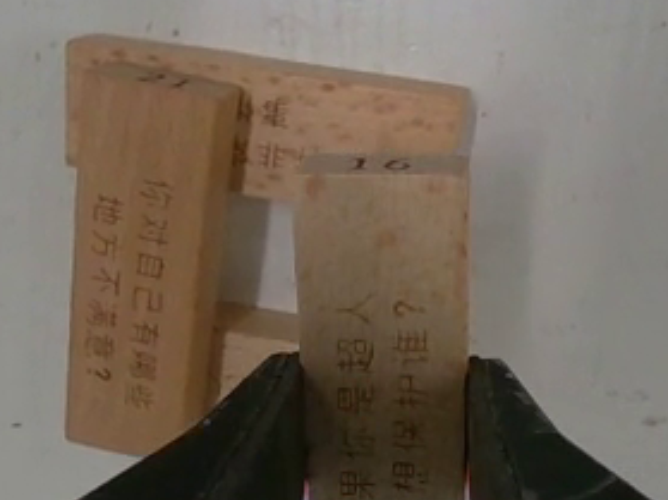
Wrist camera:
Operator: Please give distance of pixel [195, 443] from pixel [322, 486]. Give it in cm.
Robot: roughly 4.3cm
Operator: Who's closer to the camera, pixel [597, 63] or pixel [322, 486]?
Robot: pixel [322, 486]
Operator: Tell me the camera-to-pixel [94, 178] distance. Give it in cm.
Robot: roughly 17.0cm
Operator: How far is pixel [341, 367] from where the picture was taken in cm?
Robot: roughly 13.7cm
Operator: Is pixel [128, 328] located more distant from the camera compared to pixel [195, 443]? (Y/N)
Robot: Y
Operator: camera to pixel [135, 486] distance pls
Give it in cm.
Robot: roughly 9.5cm
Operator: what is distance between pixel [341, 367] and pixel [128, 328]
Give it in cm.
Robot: roughly 5.7cm
